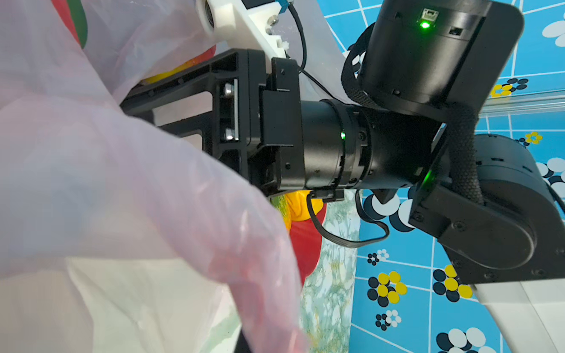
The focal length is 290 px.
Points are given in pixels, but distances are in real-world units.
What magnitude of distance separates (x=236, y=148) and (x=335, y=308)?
630 millimetres

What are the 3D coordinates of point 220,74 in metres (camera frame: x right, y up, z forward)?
(-0.032, 0.049, 0.142)

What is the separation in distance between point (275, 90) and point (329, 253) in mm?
559

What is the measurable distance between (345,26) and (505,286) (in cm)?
62.1

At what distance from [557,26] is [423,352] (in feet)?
2.37

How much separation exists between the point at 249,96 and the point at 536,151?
0.90 meters

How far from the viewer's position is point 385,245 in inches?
33.65

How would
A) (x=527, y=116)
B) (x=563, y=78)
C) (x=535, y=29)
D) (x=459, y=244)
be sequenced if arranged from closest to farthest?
(x=459, y=244) < (x=535, y=29) < (x=563, y=78) < (x=527, y=116)

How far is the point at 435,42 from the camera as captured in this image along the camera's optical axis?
0.506ft

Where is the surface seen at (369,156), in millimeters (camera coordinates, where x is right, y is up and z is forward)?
(53, 12, 183)

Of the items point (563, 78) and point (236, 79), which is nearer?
point (236, 79)

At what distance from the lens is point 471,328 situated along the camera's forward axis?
716mm

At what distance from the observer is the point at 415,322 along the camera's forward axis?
0.77 m

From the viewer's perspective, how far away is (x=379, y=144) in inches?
7.25

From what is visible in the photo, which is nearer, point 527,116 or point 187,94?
point 187,94

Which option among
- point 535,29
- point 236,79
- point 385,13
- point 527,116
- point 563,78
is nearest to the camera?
point 236,79

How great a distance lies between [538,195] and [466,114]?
2.26 inches

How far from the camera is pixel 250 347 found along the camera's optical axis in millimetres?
81

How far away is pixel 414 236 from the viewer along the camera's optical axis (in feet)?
2.72

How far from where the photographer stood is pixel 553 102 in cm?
75.7

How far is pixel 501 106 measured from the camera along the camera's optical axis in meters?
0.81

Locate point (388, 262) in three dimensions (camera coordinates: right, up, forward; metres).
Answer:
(0.288, -0.218, 0.836)

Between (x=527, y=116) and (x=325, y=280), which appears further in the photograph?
(x=527, y=116)
